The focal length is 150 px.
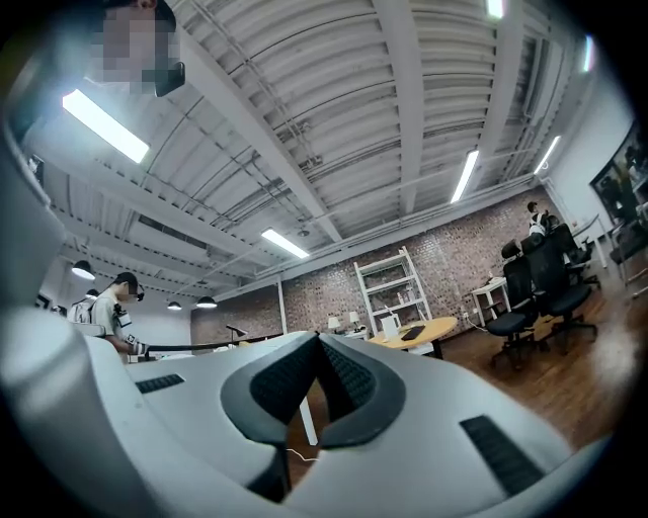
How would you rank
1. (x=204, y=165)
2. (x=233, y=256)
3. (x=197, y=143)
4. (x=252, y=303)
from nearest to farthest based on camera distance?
(x=197, y=143)
(x=204, y=165)
(x=233, y=256)
(x=252, y=303)

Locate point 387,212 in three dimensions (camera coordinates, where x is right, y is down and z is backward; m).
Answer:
(1.480, -0.989, -3.162)

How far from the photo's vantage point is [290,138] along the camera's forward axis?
143.8 centimetres

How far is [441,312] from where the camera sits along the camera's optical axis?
2425 mm

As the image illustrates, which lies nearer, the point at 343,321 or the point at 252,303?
the point at 343,321

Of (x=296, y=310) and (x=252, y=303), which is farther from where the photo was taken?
(x=252, y=303)

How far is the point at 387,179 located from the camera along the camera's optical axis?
227.2cm

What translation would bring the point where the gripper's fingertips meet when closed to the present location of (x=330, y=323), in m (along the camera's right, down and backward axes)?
(0.177, 1.069, -2.373)

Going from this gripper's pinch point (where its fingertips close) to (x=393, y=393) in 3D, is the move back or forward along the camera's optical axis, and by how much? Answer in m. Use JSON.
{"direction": "back", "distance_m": 0.049}

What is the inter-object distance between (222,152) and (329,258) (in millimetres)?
2974

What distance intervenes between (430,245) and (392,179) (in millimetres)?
1673

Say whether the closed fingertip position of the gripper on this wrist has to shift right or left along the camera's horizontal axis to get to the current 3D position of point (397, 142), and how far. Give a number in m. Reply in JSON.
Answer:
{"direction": "right", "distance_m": 1.044}

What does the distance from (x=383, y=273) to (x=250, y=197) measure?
9.417 ft

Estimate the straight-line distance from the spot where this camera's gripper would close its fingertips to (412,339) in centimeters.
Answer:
139.4

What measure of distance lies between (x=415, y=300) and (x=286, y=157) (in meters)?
2.716

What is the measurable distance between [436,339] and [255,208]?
2.938 meters

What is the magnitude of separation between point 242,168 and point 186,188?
870 millimetres

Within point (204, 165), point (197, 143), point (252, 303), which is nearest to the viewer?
point (197, 143)

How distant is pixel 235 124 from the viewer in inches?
36.57

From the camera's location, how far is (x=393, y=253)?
10.370 feet

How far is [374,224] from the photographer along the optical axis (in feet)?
11.275

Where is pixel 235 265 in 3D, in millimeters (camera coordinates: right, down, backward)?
(-2168, 207, -3602)

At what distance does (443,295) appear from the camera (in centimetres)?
249.4

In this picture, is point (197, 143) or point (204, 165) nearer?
point (197, 143)

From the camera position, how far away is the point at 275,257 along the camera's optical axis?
4.015m

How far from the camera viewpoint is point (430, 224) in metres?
2.967

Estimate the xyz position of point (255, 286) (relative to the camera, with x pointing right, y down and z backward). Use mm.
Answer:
(-1962, 890, -4380)
